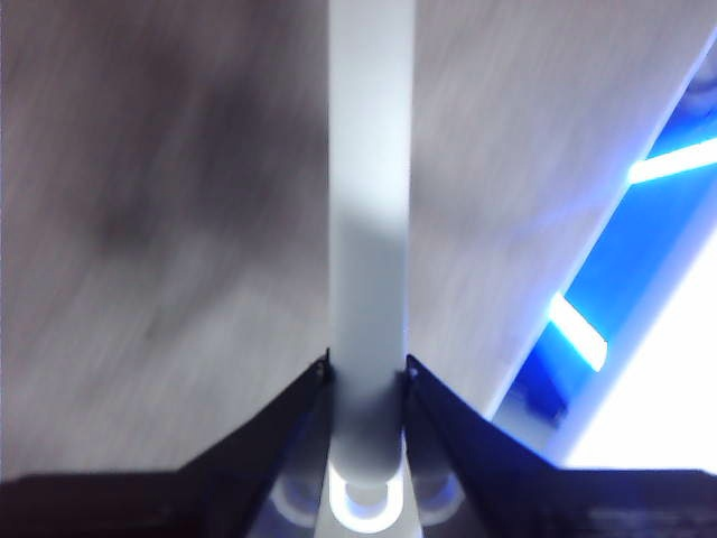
Give me the range from the camera to point column 174, row 360. I need it in cm. -> 23.2 cm.
i need the depth for point column 279, row 252
I need it in cm. -> 22.2 cm.
Is point column 30, row 129 nearer than 10 cm to the camera or not? Yes or no? -> No.
I want to know how far point column 264, row 185 is from the camera. I need it in cm. -> 21.8 cm.
What depth would a depth sensor at the camera report for point column 323, row 91, in cm? -> 21.2 cm.
